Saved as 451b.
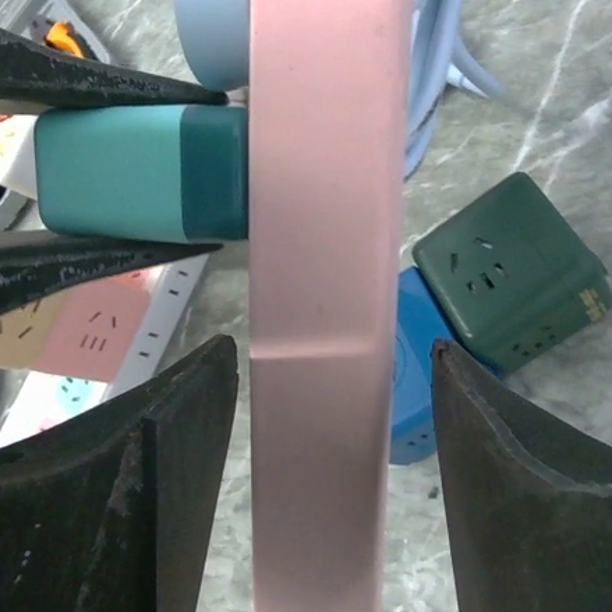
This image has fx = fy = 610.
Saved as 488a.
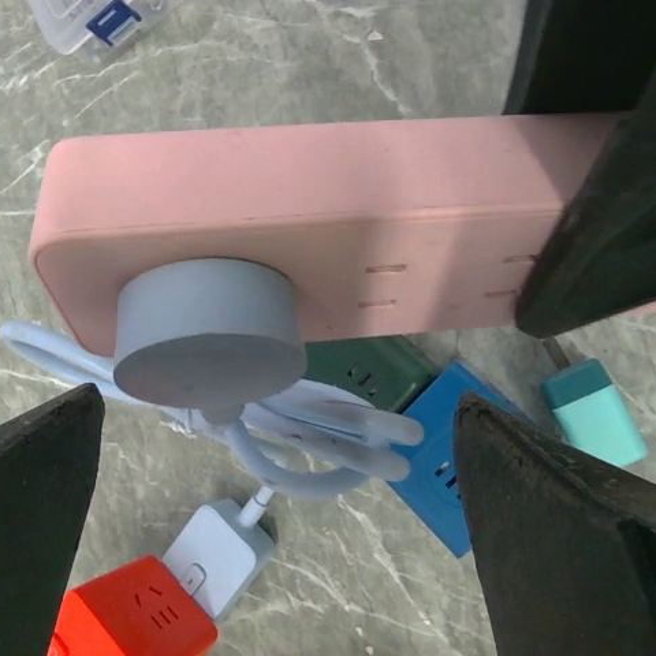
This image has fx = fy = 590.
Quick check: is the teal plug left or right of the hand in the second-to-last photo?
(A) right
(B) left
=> (B) left
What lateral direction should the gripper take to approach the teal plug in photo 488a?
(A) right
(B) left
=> (A) right
